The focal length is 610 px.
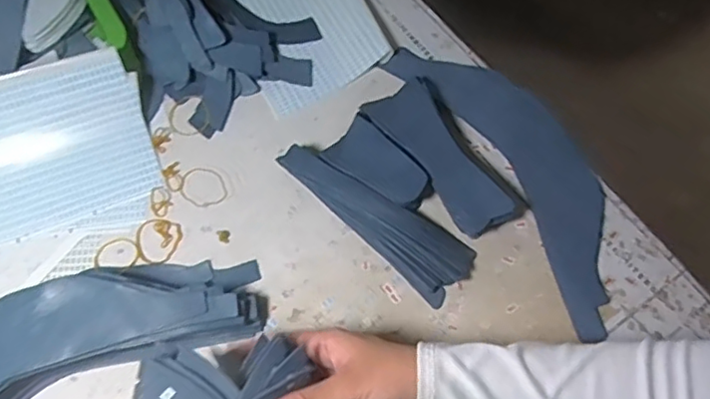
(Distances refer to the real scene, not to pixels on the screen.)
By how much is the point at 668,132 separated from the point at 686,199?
0.586 ft

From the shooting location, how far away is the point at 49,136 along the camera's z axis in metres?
0.55

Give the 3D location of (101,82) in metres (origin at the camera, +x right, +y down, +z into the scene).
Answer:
(-0.230, -0.106, 0.556)

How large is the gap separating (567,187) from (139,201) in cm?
38.1

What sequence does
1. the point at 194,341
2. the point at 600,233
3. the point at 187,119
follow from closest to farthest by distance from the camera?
1. the point at 194,341
2. the point at 600,233
3. the point at 187,119

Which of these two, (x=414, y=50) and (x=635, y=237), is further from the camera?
(x=414, y=50)

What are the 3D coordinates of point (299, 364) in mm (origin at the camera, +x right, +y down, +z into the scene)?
(-36, 107, 398)

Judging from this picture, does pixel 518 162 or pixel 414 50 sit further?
pixel 414 50

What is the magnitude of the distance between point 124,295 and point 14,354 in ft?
0.28

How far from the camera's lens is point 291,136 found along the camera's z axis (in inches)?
22.81

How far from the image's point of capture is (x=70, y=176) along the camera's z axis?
21.89 inches

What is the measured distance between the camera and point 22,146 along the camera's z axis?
21.66 inches

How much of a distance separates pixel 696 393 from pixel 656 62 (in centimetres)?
142.1

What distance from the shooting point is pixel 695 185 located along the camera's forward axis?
4.736ft

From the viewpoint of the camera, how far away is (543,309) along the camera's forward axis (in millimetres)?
502

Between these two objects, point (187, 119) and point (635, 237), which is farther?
point (187, 119)

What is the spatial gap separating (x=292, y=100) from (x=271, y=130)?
38 millimetres

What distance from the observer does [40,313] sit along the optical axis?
45.9cm

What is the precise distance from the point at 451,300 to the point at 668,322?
17.3 centimetres

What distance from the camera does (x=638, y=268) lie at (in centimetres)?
51.0

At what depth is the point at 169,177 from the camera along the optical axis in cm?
56.1

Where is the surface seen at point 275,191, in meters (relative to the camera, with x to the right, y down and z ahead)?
(-0.072, -0.008, 0.557)

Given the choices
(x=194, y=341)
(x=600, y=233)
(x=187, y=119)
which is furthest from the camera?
(x=187, y=119)
